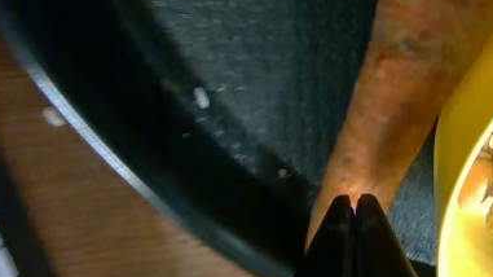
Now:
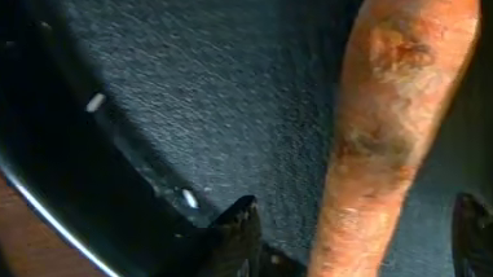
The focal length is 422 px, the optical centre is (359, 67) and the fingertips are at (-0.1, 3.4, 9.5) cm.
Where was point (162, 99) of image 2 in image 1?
out of view
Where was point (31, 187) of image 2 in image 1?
[39, 62]
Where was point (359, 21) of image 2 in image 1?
out of view
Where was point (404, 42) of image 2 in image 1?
out of view
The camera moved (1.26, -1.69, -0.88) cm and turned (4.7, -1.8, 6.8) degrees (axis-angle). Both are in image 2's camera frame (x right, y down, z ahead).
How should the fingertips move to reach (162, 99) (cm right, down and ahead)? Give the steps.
Same point in image 1: out of view, so can't triangulate
Depth by eye ≈ 12.2 cm
Right of the camera = (x − centre x) × depth / focal length = (162 − 359) × 12.2 / 422 = -5.7 cm
Down from the camera = (y − centre y) × depth / focal length = (99 − 67) × 12.2 / 422 = 0.9 cm
From the fingertips = (right, down, depth) − fingertips = (-5.7, 0.9, 12.2) − (-0.1, 3.4, 9.5) = (-5.6, -2.5, 2.7) cm
Would closing now pinch that exact spot? no
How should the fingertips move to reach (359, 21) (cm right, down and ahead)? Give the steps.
Same point in image 1: out of view, so can't triangulate
Depth by eye ≈ 10.1 cm
Right of the camera = (x − centre x) × depth / focal length = (359 − 359) × 10.1 / 422 = 0.0 cm
Down from the camera = (y − centre y) × depth / focal length = (21 − 67) × 10.1 / 422 = -1.1 cm
From the fingertips = (right, down, depth) − fingertips = (0.0, -1.1, 10.1) − (-0.1, 3.4, 9.5) = (0.1, -4.5, 0.6) cm
Would closing now pinch that exact spot? no
